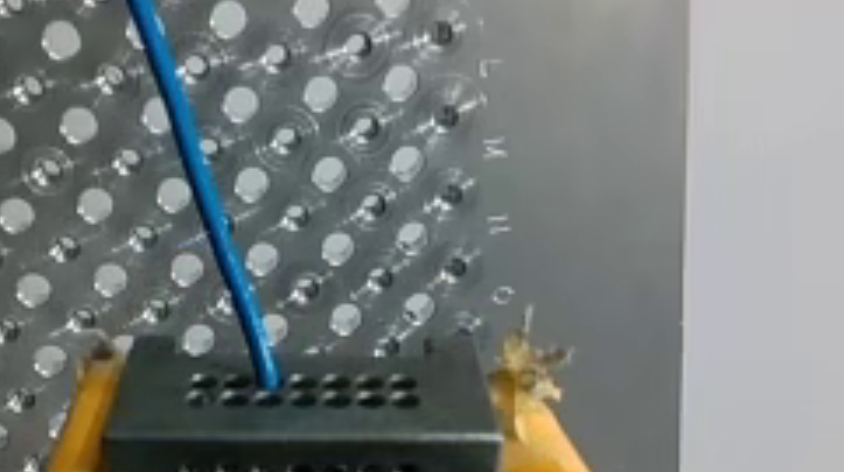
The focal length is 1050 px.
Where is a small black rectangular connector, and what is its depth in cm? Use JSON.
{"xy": [376, 424], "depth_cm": 11.1}
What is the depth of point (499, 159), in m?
0.299
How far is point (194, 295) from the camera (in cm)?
30.8
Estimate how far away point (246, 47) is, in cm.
28.2
